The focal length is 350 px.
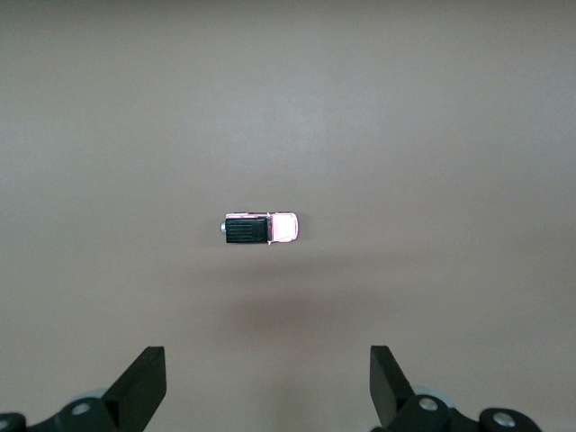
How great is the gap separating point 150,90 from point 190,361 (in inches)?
19.91

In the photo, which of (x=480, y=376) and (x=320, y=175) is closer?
(x=320, y=175)

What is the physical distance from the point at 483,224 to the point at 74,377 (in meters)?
0.830

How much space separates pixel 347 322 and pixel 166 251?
363 millimetres

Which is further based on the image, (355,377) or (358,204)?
(355,377)

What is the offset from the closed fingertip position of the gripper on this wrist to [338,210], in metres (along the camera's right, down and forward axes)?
(0.097, -0.080, 0.463)

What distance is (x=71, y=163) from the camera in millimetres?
625

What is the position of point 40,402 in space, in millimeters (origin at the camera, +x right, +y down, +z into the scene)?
(-494, 362, 685)

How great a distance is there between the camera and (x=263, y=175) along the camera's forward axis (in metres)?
0.623

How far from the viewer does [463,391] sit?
2.182ft

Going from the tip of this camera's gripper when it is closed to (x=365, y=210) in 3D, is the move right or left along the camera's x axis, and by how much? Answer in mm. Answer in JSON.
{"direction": "right", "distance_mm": 145}

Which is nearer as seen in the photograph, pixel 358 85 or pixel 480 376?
pixel 358 85

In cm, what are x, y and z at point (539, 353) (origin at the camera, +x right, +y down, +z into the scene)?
(47.0, 25.2, 65.2)

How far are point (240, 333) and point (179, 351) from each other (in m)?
0.125

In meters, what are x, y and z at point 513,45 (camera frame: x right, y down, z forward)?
(0.377, -0.295, 0.585)

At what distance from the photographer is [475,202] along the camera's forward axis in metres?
0.619

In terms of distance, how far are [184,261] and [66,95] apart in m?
0.358

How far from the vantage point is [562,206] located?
24.29 inches

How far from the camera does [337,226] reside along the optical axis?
0.631 metres

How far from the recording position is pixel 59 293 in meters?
0.657

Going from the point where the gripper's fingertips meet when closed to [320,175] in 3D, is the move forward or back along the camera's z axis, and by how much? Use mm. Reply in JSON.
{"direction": "forward", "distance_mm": 456}

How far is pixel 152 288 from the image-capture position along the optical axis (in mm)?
652

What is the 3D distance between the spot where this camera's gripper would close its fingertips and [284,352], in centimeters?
53.3

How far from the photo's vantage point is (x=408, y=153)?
24.07 inches

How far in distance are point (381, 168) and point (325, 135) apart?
115 millimetres
